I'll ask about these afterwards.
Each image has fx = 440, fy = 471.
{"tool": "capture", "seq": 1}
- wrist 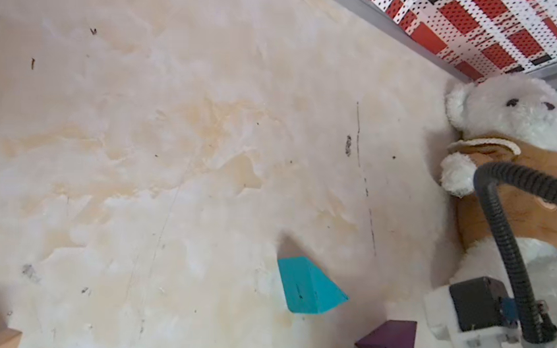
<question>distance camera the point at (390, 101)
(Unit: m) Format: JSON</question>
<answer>{"answer_m": 0.524}</answer>
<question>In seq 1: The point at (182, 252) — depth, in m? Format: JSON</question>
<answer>{"answer_m": 0.287}</answer>
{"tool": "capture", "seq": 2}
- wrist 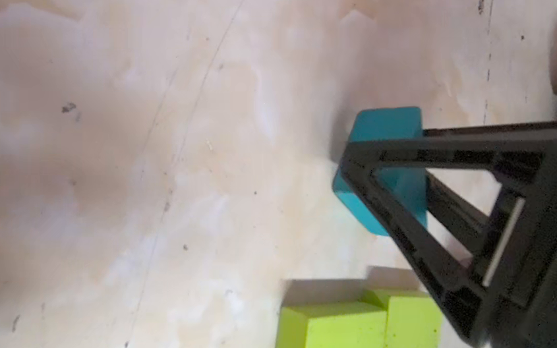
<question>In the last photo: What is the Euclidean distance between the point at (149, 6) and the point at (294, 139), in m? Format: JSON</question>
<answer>{"answer_m": 0.079}</answer>
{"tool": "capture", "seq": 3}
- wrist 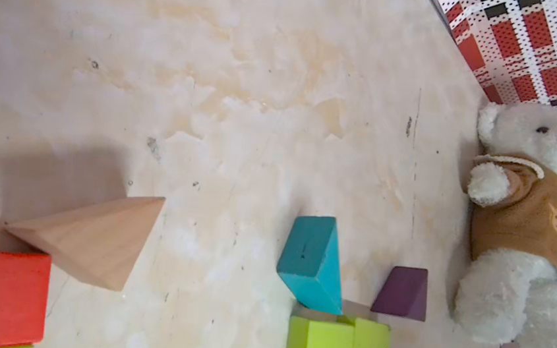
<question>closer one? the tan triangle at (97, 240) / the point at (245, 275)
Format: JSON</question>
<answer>{"answer": "tan triangle at (97, 240)"}</answer>
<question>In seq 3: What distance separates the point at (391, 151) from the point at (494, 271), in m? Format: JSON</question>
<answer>{"answer_m": 0.208}</answer>
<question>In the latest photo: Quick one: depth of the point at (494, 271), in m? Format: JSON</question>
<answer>{"answer_m": 0.540}</answer>
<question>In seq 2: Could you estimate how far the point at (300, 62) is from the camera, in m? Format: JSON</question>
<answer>{"answer_m": 0.188}</answer>
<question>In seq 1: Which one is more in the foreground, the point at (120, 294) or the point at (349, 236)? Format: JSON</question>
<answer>{"answer": "point at (120, 294)"}</answer>
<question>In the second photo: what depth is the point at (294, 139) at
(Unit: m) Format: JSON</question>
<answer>{"answer_m": 0.187}</answer>
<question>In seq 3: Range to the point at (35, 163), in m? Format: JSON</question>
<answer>{"answer_m": 0.159}</answer>
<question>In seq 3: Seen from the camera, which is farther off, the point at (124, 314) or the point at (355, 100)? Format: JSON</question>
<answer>{"answer": "point at (355, 100)"}</answer>
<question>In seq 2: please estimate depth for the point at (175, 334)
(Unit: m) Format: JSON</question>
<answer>{"answer_m": 0.146}</answer>
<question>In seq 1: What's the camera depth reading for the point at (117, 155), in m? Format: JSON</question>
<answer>{"answer_m": 0.266}</answer>
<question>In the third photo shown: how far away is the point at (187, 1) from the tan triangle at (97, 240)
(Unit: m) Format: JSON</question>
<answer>{"answer_m": 0.135}</answer>
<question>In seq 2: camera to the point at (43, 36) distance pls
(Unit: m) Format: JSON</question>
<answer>{"answer_m": 0.109}</answer>
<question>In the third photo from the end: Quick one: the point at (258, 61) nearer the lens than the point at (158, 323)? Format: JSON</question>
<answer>{"answer": false}</answer>
